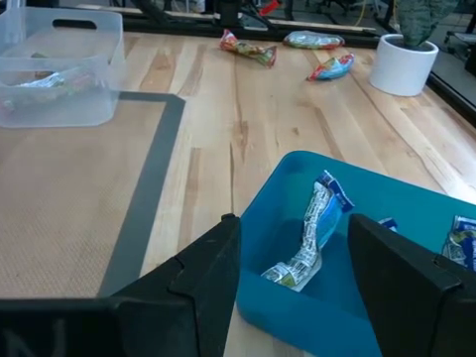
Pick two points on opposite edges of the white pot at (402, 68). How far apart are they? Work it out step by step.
Physical size ~ 9.1 cm
Edge pixels: (375, 59), (430, 73)
Apparent size = sqrt((430 - 375)**2 + (73 - 59)**2) = 57 px
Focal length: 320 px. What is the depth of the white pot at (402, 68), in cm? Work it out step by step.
Depth = focal length * physical size / apparent size = 320 * 9.1 / 57 = 51.1 cm
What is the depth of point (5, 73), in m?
0.309
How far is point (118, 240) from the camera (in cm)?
25.7
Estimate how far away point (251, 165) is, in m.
0.351
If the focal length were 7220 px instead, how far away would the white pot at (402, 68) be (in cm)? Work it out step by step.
Depth = focal length * physical size / apparent size = 7220 * 9.1 / 57 = 1152.7 cm
